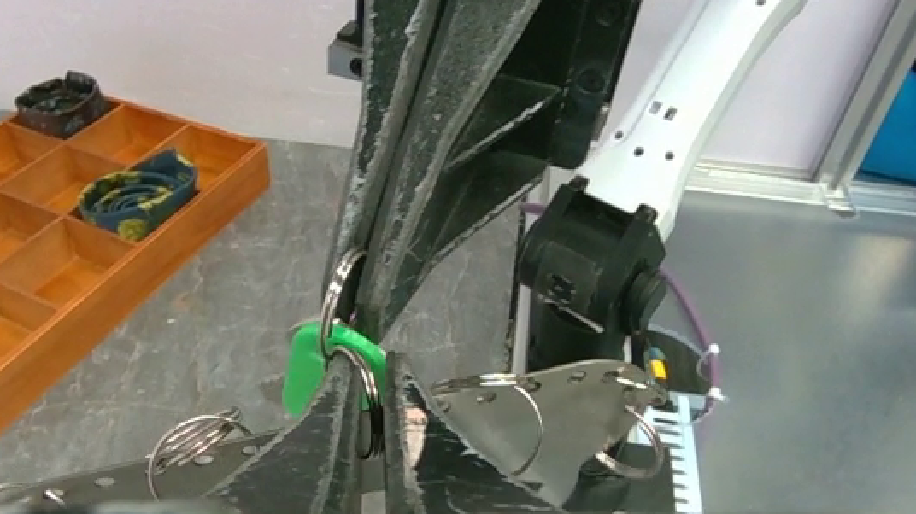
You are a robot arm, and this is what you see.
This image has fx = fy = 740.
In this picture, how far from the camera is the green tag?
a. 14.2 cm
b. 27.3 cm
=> a.
